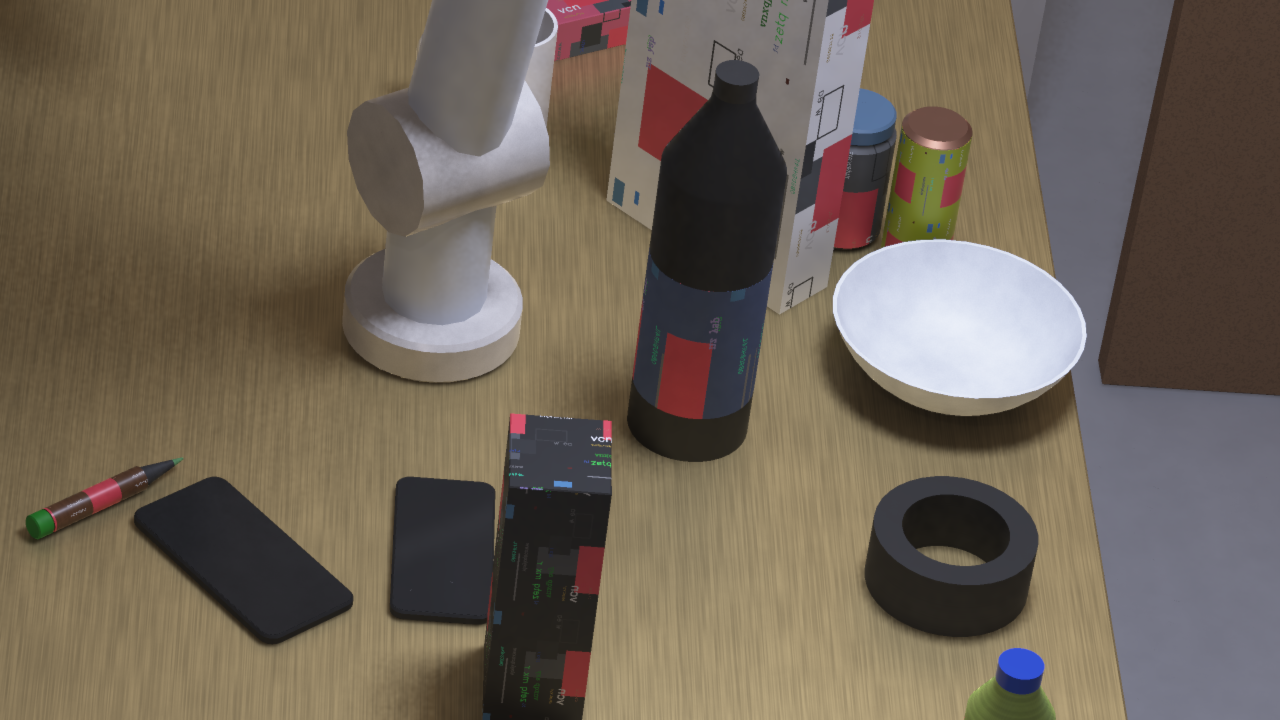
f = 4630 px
depth to the box located at column 547, row 567 ... 300 cm
the can located at column 927, row 176 camera depth ... 345 cm
d_depth(pixel column 1125, row 417, pixel column 771, row 296) ... 139 cm
estimated depth of the phone located at column 442, row 550 ... 321 cm
camera depth of pixel column 1149, row 433 ... 483 cm
farther item, pixel column 1067, row 274 vs pixel column 162, row 90 ... pixel column 1067, row 274
pixel column 606, row 21 observed depth ... 370 cm
camera range to pixel column 12, row 143 ... 353 cm
